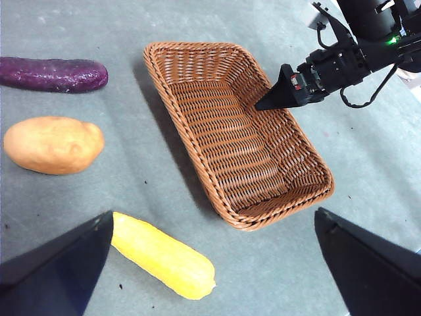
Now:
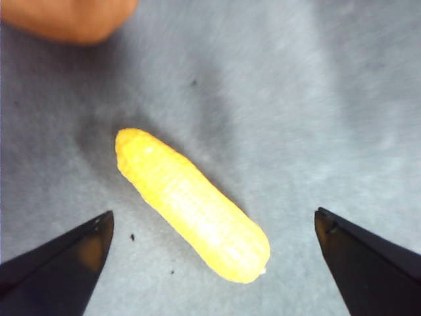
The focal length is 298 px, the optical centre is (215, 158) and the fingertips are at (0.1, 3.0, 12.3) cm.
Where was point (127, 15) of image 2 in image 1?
[99, 152]
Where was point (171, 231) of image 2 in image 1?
[147, 278]
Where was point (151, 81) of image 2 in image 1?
[118, 186]
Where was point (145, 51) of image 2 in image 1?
[111, 170]
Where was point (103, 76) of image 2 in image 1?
[88, 189]
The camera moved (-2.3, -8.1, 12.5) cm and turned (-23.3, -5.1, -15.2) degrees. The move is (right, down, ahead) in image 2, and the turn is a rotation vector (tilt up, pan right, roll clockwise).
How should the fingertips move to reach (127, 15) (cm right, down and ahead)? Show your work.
Match in image 1: (99, 152)
Lens distortion: small
Without the rotation = (99, 152) rotated by (23.3, 5.1, 15.2) degrees = (140, -5)
Parallax in y = -5 - 15 = -20 px
Pixels from centre = -5 - 158 = -163 px
Depth = (focal length * move down - pixels from centre * move ahead) / parallax = (298 * (-8.1) - (-163) * 12.5) / (-20) = (-2413.8 - (-2037.5)) / (-20) = -376.3 / (-20) = 18.8 cm
Right of the camera = (x - centre x) * depth / focal length = (127 - 215) * 18.8 / 298 = -5.6 cm
Down from the camera = (y - centre y) * depth / focal length = (15 - 158) * 18.8 / 298 = -9.0 cm
Offset = (right, down, depth) - fingertips = (-5.6, -9.0, 18.8) - (0.1, 3.0, 12.3) = (-5.7, -12.0, 6.5) cm
Between the fingers? no
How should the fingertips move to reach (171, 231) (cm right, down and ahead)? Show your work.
Match in image 1: (147, 278)
Lens distortion: small
Without the rotation = (147, 278) rotated by (23.3, 5.1, 15.2) degrees = (166, 135)
Parallax in y = 135 - 231 = -96 px
Pixels from centre = 135 - 158 = -23 px
Depth = (focal length * move down - pixels from centre * move ahead) / parallax = (298 * (-8.1) - (-23) * 12.5) / (-96) = (-2413.8 - (-287.5)) / (-96) = -2126.3 / (-96) = 22.1 cm
Right of the camera = (x - centre x) * depth / focal length = (171 - 215) * 22.1 / 298 = -3.3 cm
Down from the camera = (y - centre y) * depth / focal length = (231 - 158) * 22.1 / 298 = 5.4 cm
Offset = (right, down, depth) - fingertips = (-3.3, 5.4, 22.1) - (0.1, 3.0, 12.3) = (-3.4, 2.4, 9.8) cm
Between the fingers? no
